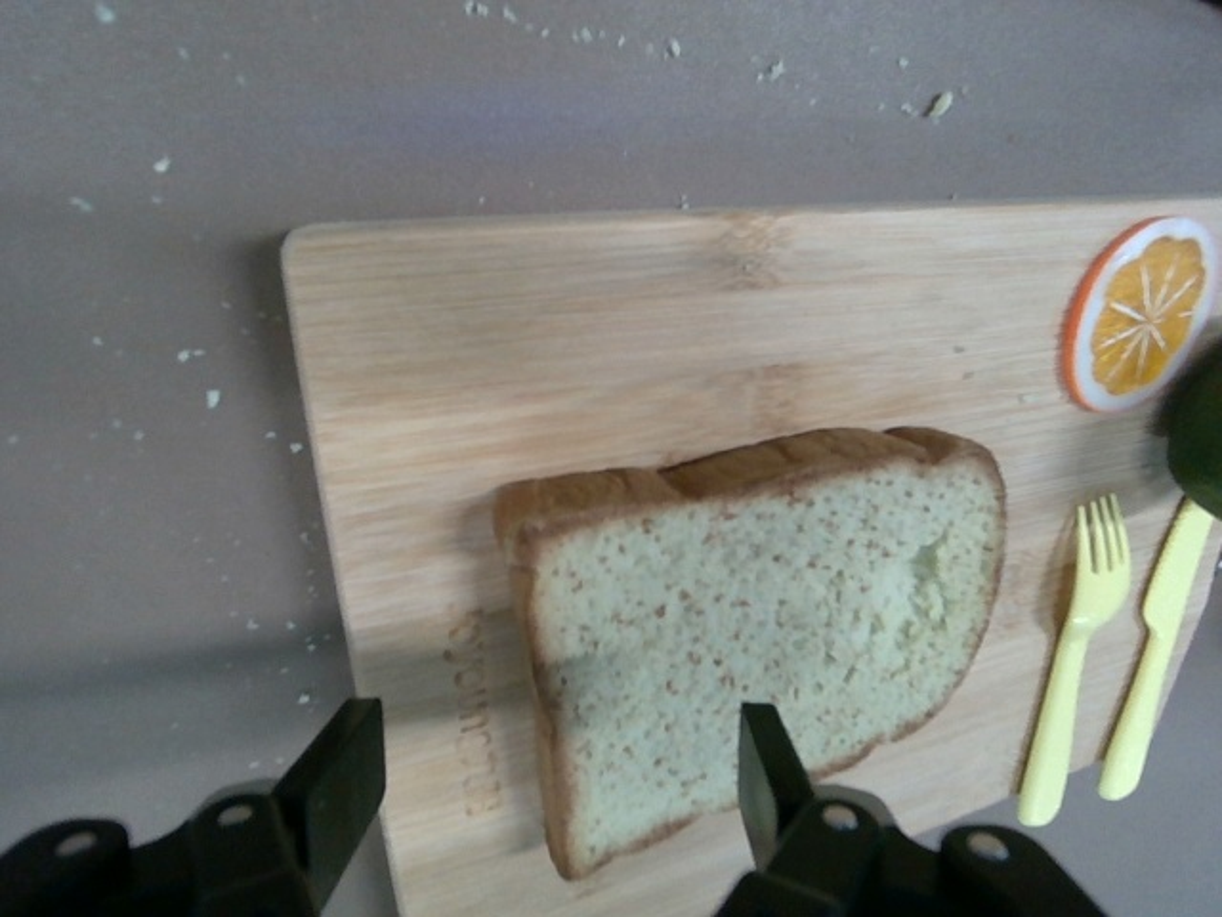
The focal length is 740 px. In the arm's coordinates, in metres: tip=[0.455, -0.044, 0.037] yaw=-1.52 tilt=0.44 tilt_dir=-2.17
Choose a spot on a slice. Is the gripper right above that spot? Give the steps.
Slice: at (812, 574)
Going straight down, the gripper lands at: (551, 699)
Error right in the picture ≈ 0.070 m
Error up in the picture ≈ 0.019 m
Picture right, in the arm's axes = (cos(yaw), sin(yaw)) = (cos(-1.52), sin(-1.52)) = (0.051, -0.999)
Picture up, in the arm's axes = (-sin(yaw), cos(yaw)) = (0.999, 0.051)
Move = error right × picture right + error up × picture up = 0.070 × (0.051, -0.999) + 0.019 × (0.999, 0.051) = (0.023, -0.069) m
New position = tip + move = (0.455, -0.044) + (0.023, -0.069) = (0.478, -0.113) m
Length of the move = √(0.023² + (-0.069)²) = 0.073 m
Lined up (within 0.02 m)? 0.073 ≥ 0.02, so no
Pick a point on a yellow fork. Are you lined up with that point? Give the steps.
Yellow fork: at (1104, 568)
Going straight down, the gripper lands at: (551, 699)
Error right in the picture ≈ 0.195 m
Error up in the picture ≈ -0.010 m (measured parallel to the ground, though from here the point appears above the landing spot)
Picture right, in the arm's axes = (cos(yaw), sin(yaw)) = (cos(-1.52), sin(-1.52)) = (0.051, -0.999)
Picture up, in the arm's axes = (-sin(yaw), cos(yaw)) = (0.999, 0.051)
Move = error right × picture right + error up × picture up = 0.195 × (0.051, -0.999) + (-0.010) × (0.999, 0.051) = (0.000, -0.195) m
New position = tip + move = (0.455, -0.044) + (0.000, -0.195) = (0.455, -0.239) m
Length of the move = √(0.000² + (-0.195)²) = 0.195 m
Lined up (within 0.02 m)? 0.195 ≥ 0.02, so no
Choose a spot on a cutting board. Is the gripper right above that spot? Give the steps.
Cutting board: at (478, 354)
Going straight down, the gripper lands at: (551, 699)
Error right in the picture ≈ -0.008 m
Error up in the picture ≈ 0.080 m
Picture right, in the arm's axes = (cos(yaw), sin(yaw)) = (cos(-1.52), sin(-1.52)) = (0.051, -0.999)
Picture up, in the arm's axes = (-sin(yaw), cos(yaw)) = (0.999, 0.051)
Move = error right × picture right + error up × picture up = -0.008 × (0.051, -0.999) + 0.080 × (0.999, 0.051) = (0.080, 0.012) m
New position = tip + move = (0.455, -0.044) + (0.080, 0.012) = (0.535, -0.032) m
Length of the move = √(0.080² + 0.012²) = 0.081 m
Lined up (within 0.02 m)? 0.081 ≥ 0.02, so no
